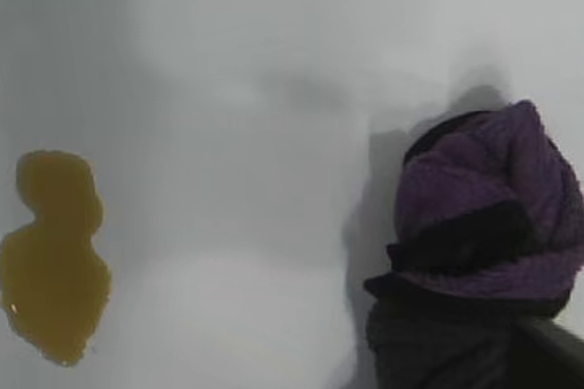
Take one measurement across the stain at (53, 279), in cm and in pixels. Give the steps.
True size ≈ 7.2 cm
Endpoints: (53, 151), (53, 360)
Size in pixels = 360 - 151 = 209 px
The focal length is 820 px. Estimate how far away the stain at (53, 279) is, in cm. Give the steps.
Distance = focal length * true size / size in pixels = 820 * 7.2 / 209 = 28.2 cm
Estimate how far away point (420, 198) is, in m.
0.22
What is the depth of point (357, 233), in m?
0.25
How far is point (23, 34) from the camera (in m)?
0.29
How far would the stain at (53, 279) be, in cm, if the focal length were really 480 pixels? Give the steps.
Distance = focal length * true size / size in pixels = 480 * 7.2 / 209 = 16.5 cm
